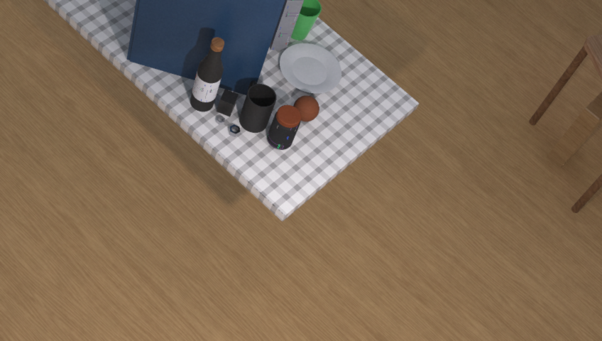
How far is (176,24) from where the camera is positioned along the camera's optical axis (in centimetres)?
237.0

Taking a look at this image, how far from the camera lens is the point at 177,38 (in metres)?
2.41

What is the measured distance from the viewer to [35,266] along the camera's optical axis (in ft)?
9.42

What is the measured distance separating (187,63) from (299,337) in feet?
3.09

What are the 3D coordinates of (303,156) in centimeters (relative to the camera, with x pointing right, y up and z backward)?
(0.6, 3.4, -247.4)

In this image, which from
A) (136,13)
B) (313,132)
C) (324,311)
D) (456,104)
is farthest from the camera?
(456,104)

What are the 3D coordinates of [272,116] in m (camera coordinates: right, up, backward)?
(-0.071, 0.138, -2.521)

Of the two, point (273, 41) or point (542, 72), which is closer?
point (273, 41)

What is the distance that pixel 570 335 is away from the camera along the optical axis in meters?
3.19

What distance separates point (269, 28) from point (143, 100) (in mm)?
1067

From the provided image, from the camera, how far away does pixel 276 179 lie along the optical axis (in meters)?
2.42

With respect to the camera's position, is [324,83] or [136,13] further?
[324,83]

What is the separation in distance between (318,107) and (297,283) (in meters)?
0.75

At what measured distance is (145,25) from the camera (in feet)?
7.84

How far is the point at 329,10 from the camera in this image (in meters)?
3.73

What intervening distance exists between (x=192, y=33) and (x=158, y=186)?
0.85 m

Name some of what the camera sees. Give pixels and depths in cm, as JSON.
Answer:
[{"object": "mug", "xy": [257, 107], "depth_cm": 239.5}, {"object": "cup", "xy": [306, 19], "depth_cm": 260.3}]

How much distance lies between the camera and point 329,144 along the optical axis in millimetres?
2516
